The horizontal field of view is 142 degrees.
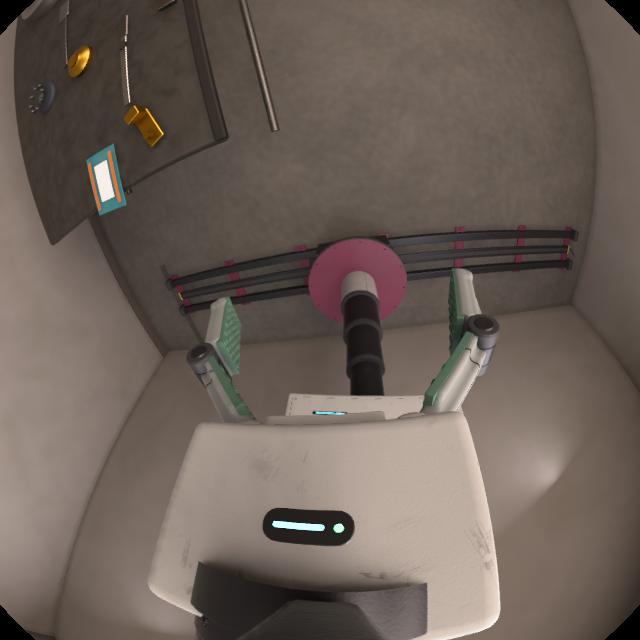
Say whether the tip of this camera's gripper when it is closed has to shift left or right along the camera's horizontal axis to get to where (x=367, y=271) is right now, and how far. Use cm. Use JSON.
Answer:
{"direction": "right", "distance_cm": 20.6}

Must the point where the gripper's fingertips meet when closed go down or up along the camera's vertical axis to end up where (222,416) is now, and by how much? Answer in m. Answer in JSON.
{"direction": "down", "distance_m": 0.052}

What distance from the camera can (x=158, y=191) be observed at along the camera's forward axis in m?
1.184

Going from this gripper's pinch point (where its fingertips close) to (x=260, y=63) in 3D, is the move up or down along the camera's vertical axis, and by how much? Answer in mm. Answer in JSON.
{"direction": "up", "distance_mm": 994}

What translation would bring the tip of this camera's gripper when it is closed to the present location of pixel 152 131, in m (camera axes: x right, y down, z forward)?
(-0.390, -0.412, 0.227)

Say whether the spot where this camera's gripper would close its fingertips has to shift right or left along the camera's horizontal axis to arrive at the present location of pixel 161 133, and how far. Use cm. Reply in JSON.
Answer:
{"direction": "left", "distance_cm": 36.4}

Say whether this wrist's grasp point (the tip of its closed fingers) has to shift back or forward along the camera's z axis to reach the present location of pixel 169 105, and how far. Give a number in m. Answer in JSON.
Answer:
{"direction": "forward", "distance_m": 0.203}

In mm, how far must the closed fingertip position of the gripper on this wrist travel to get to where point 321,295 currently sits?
1097

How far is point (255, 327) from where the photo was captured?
5.729 ft

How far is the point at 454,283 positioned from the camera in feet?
0.409

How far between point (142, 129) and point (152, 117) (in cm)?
3.8

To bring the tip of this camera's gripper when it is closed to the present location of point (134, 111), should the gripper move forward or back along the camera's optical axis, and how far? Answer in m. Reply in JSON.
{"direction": "forward", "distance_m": 0.166}

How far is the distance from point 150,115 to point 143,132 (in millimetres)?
44

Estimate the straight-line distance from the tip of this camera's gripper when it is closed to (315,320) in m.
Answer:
1.514

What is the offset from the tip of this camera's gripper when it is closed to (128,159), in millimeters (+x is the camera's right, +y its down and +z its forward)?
(-490, -387, 272)

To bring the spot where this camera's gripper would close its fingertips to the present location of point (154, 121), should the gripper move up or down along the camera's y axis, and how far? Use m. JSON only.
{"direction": "up", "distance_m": 0.431}

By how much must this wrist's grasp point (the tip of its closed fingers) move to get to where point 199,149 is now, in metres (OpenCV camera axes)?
(-0.277, -0.362, 0.282)

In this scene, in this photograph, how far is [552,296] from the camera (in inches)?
54.04

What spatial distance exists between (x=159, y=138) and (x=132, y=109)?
10.6 centimetres

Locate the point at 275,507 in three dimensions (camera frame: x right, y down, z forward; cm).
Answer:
(-1.0, 4.0, 4.5)
